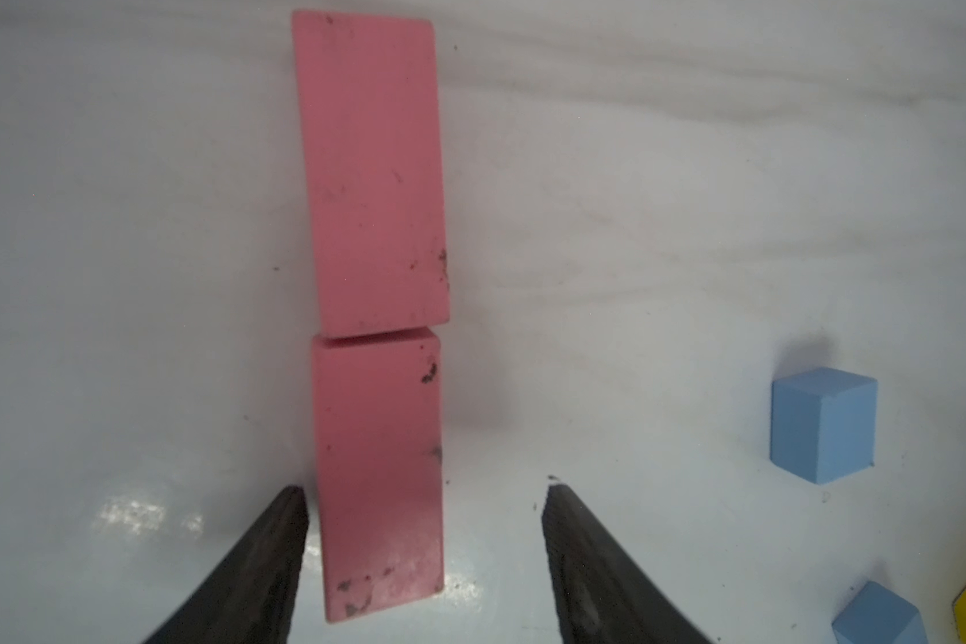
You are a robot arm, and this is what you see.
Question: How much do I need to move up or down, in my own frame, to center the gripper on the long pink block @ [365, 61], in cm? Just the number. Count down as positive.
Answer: -9.1

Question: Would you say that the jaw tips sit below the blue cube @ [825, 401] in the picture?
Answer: Yes

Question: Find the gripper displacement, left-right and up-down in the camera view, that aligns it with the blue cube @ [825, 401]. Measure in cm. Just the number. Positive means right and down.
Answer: [12.6, -0.3]

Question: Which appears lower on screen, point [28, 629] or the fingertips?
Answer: Point [28, 629]

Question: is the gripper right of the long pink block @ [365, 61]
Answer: Yes

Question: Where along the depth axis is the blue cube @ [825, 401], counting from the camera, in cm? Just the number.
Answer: 12.3

